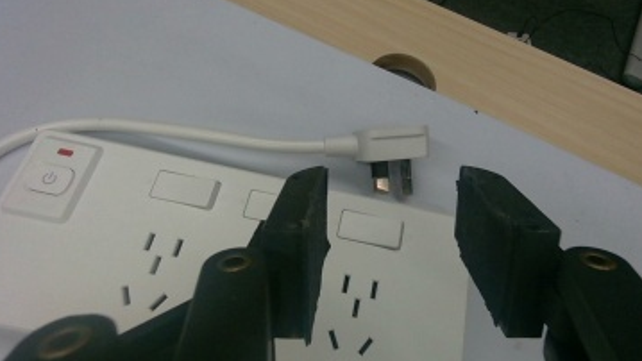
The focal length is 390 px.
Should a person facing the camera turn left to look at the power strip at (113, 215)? No
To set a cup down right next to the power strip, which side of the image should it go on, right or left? Left
